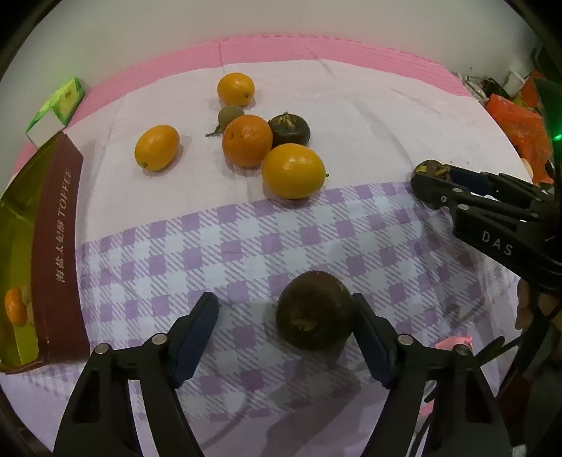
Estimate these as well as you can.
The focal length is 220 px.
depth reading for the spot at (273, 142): 6.0 inches
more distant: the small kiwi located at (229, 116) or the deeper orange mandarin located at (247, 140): the small kiwi
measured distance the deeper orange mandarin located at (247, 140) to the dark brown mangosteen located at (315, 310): 4.3 inches
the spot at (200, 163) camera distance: 6.1 inches
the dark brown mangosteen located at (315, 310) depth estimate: 3.8 inches
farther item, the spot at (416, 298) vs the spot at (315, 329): the spot at (416, 298)
